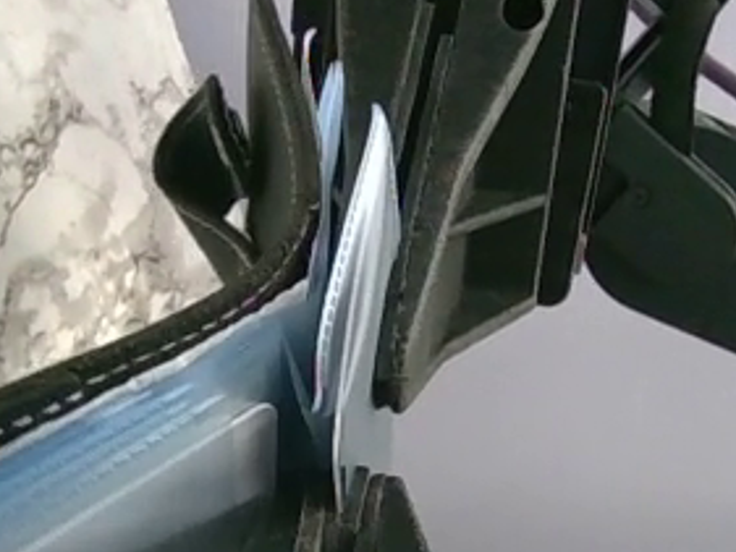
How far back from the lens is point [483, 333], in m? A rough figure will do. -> Its depth is about 0.21 m.
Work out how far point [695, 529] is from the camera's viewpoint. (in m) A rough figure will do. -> Point [695, 529] sits about 0.70 m away.
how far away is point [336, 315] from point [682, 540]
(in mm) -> roughly 633 mm
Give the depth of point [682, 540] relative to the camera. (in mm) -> It's 701 mm away.
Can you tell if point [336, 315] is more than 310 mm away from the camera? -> No.
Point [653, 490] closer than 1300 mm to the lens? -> Yes.
